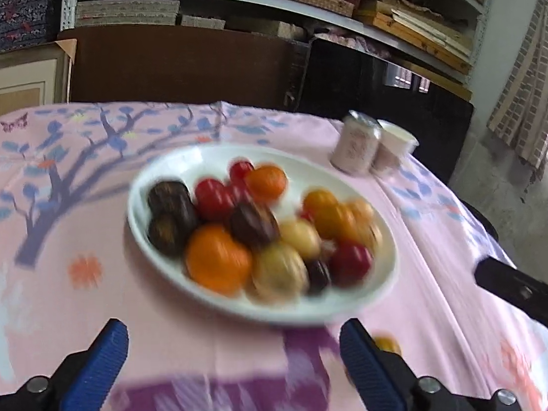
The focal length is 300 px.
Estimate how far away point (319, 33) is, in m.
1.005
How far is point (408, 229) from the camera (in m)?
0.357
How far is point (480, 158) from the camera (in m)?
1.171
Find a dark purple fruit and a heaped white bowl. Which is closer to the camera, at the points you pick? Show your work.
Dark purple fruit: at (318, 273), depth ≈ 22.5 cm
Heaped white bowl: at (187, 164), depth ≈ 32.6 cm
Compare the depths: 22.5 < 32.6
Closer to the camera: dark purple fruit
